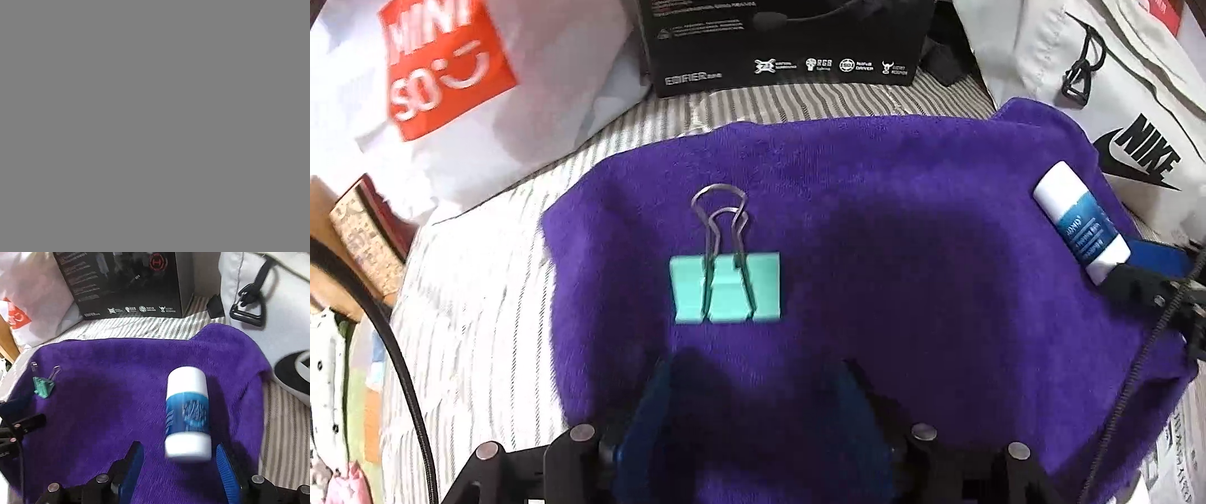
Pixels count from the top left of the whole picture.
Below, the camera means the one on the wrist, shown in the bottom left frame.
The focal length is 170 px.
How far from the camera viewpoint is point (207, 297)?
292mm

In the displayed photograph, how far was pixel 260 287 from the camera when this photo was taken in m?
0.106

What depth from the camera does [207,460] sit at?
110 mm

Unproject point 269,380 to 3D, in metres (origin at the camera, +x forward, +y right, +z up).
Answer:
(0.162, 0.127, 0.001)

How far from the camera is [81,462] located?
0.494 feet

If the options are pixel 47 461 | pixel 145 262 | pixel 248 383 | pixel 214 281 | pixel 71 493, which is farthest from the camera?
pixel 214 281

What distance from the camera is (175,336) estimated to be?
23.7 cm

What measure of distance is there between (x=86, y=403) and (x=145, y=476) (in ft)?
0.366

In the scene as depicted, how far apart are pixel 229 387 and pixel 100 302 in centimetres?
26.1

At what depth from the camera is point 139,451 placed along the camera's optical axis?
0.337ft

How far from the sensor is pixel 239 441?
115 millimetres

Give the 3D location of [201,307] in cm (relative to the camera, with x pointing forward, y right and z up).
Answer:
(27.3, 7.6, 12.5)

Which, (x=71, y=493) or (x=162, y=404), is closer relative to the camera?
(x=71, y=493)

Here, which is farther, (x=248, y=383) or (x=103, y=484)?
(x=248, y=383)

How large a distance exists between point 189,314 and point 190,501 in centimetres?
26.0

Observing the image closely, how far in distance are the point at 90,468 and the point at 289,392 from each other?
0.227 meters

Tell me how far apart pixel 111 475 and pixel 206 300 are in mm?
308

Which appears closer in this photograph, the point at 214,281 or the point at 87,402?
the point at 87,402

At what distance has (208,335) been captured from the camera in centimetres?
17.0

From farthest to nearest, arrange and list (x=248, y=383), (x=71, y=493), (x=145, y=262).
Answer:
(x=145, y=262) > (x=248, y=383) > (x=71, y=493)

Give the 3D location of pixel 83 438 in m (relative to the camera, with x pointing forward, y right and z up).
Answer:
(0.167, -0.081, -0.062)

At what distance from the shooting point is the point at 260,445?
3.81 inches

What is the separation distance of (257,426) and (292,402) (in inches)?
3.14
